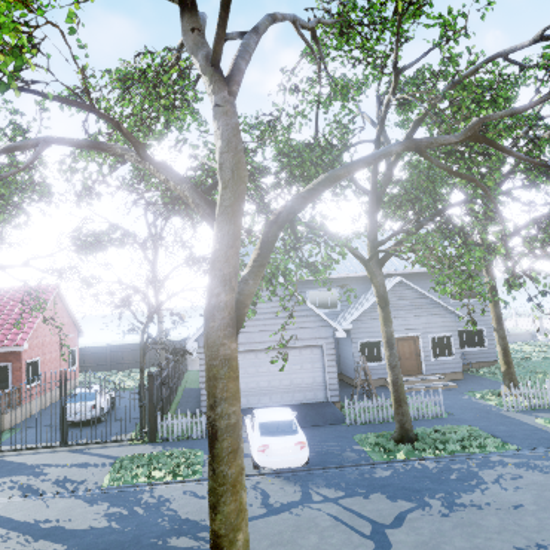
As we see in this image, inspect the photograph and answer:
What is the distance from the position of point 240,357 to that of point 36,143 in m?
14.3

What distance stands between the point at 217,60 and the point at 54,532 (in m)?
11.4

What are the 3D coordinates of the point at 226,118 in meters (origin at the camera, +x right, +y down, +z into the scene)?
(-0.70, -2.24, 6.57)

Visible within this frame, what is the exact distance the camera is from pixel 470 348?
30.8 meters

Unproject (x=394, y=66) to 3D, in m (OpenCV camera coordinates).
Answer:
(3.38, -5.98, 13.40)

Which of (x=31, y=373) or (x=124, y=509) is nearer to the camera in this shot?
(x=124, y=509)

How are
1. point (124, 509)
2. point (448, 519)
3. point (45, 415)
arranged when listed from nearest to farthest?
point (448, 519) < point (124, 509) < point (45, 415)

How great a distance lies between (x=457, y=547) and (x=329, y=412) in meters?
10.3

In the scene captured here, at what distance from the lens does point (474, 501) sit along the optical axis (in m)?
12.4

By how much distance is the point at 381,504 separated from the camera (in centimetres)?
1242

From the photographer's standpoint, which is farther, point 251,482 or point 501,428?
point 501,428

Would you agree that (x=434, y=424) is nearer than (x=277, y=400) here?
Yes

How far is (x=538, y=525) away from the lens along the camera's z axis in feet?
36.3

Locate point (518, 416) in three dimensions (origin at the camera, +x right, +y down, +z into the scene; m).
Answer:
(9.27, 5.38, 19.55)

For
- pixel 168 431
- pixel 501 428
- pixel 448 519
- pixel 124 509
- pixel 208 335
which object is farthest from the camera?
pixel 168 431

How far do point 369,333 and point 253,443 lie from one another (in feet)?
44.0

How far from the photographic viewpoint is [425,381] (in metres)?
26.2

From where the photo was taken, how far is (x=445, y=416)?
66.2 ft

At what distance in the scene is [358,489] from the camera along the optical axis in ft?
44.1

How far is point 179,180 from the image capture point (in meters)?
7.13

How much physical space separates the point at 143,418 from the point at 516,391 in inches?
610

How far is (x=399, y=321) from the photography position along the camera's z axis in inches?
1074

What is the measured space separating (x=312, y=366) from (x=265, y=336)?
2.49 m
